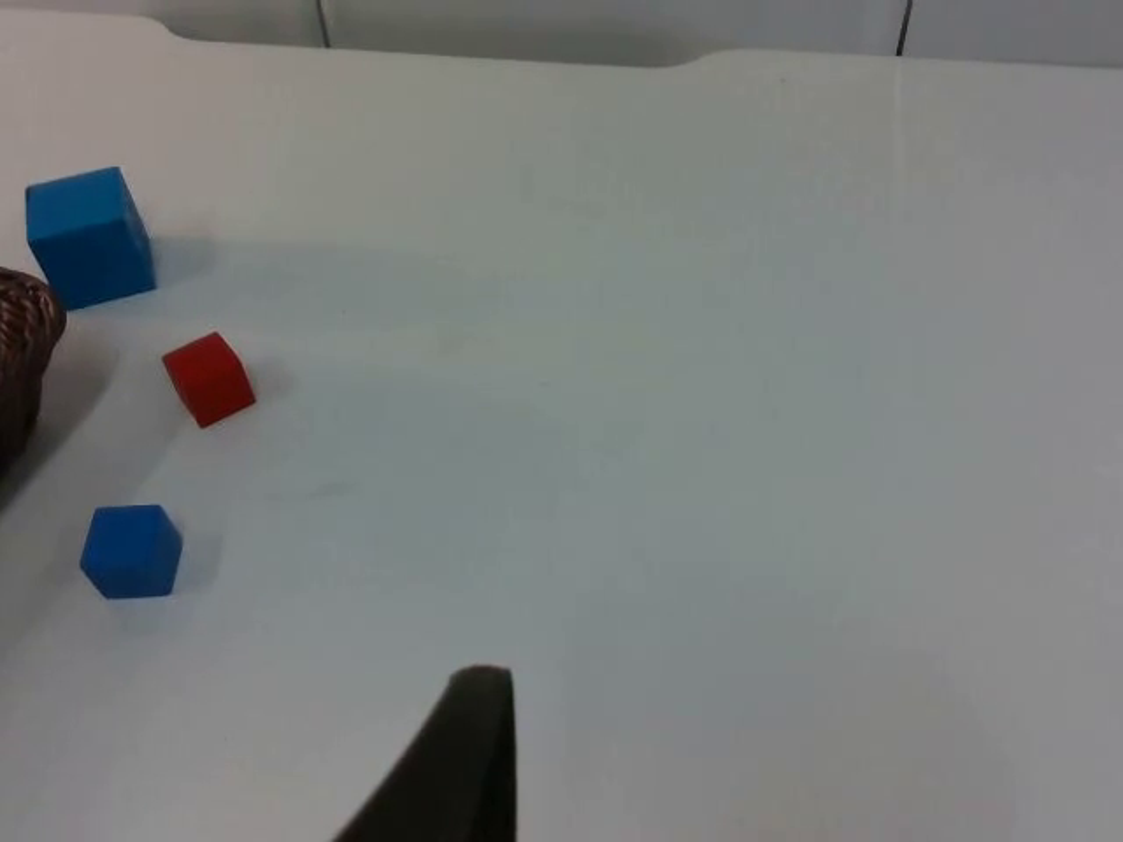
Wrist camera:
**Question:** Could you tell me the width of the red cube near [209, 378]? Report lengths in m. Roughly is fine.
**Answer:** Around 0.03 meters

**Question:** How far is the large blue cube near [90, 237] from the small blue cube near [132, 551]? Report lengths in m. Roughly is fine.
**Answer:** Around 0.20 meters

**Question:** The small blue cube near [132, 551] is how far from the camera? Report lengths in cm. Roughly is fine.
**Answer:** Around 44 centimeters

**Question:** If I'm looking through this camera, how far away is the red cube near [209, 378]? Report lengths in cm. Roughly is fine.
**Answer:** Around 51 centimeters

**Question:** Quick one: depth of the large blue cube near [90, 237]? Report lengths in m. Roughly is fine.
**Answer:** Around 0.55 meters

